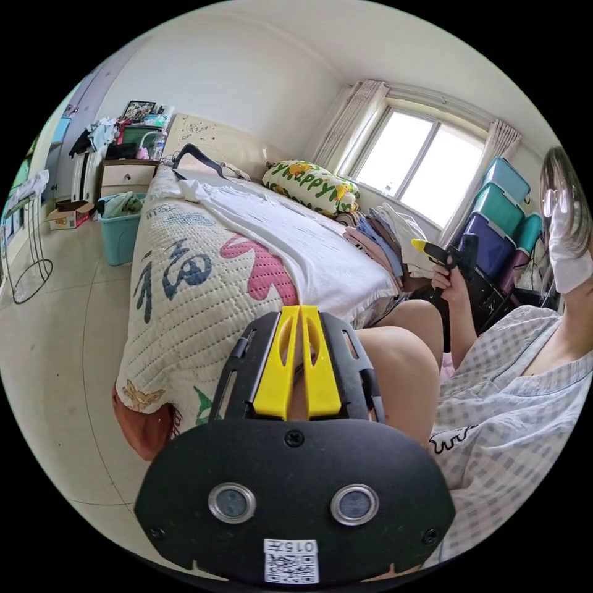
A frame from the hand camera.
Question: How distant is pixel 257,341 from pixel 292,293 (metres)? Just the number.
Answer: 0.122

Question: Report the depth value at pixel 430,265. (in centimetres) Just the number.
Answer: 69.7

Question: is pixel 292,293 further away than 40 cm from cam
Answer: No.

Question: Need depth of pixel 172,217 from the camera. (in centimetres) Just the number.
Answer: 25.1

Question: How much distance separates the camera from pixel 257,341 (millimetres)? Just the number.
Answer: 90

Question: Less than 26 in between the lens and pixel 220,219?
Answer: Yes.

